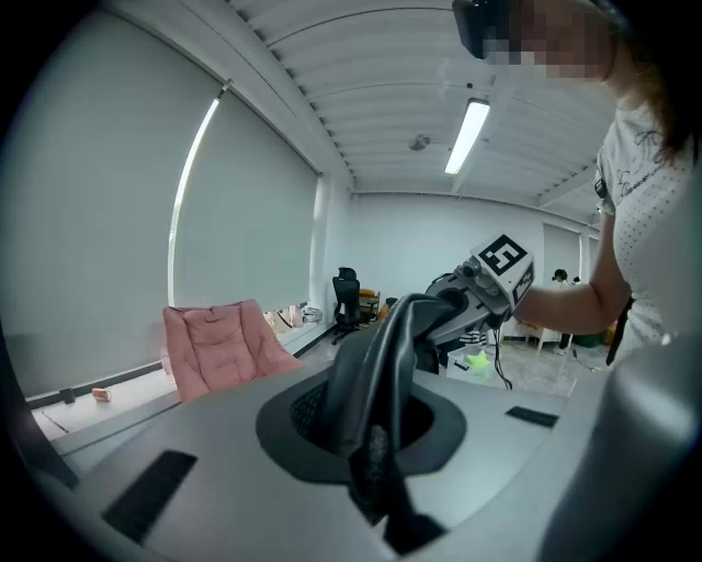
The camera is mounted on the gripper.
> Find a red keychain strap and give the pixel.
I can't answer that: there isn't a red keychain strap in the photo.
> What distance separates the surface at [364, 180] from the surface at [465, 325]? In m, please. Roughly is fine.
about 3.9 metres
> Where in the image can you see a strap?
[385, 351]
